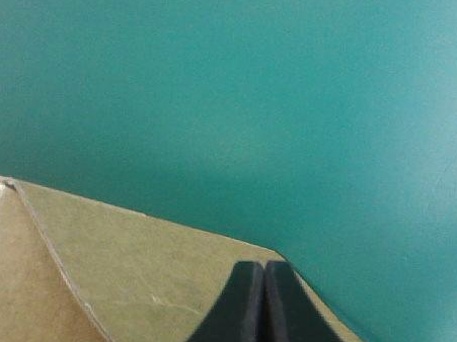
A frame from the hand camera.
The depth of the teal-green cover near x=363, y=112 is 28.0 centimetres.
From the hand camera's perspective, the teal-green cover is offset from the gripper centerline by 0.2 centimetres up.
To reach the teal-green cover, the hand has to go right.
